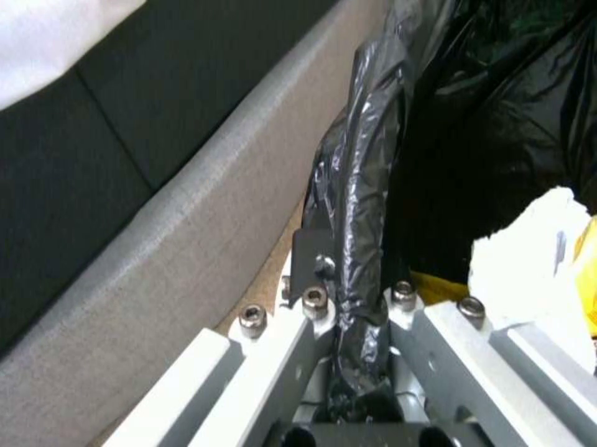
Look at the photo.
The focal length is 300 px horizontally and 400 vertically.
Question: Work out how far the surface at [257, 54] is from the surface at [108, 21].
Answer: about 17.7 cm

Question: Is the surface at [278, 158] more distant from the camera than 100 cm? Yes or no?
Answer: no

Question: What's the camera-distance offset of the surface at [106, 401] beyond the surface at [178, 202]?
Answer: about 5.2 cm

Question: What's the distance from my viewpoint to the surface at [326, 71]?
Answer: about 46.6 cm

